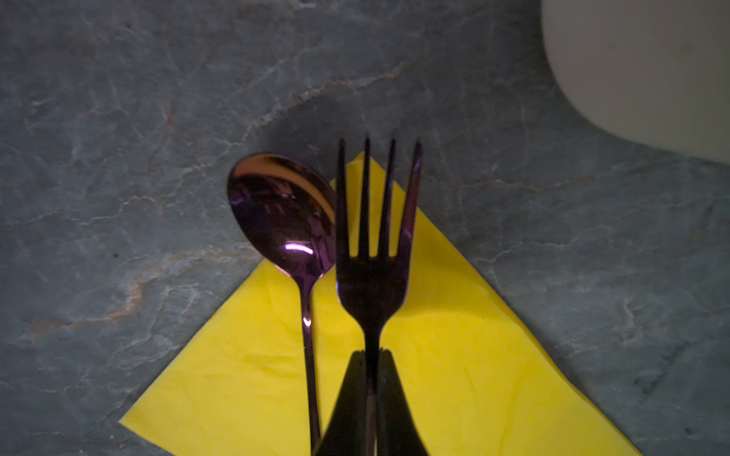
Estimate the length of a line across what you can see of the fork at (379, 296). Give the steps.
Actual span ≈ 2.1 cm
Opposite edges: (337, 293), (404, 299)
Apparent span = √((404 − 337)² + (299 − 293)²) = 67 px
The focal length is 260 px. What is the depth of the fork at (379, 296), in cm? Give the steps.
Distance from the camera = focal length × actual span ÷ apparent span = 260 × 2.1 ÷ 67 = 8.1 cm
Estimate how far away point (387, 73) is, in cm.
8.6
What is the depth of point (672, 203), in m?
0.092
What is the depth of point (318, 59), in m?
0.086
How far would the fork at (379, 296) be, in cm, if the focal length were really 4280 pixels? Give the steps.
Distance from the camera = focal length × actual span ÷ apparent span = 4280 × 2.1 ÷ 67 = 134.1 cm
